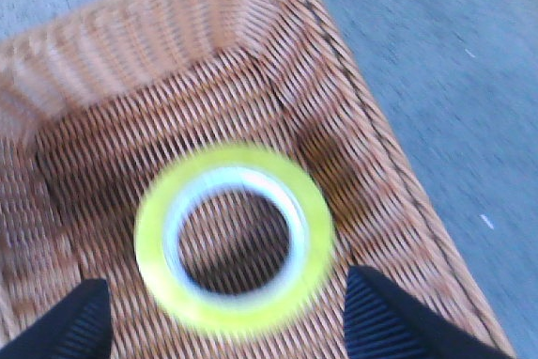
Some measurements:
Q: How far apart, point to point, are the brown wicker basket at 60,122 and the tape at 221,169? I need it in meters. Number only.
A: 0.134
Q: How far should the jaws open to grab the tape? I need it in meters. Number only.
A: 0.116
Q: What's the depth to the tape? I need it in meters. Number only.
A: 0.283
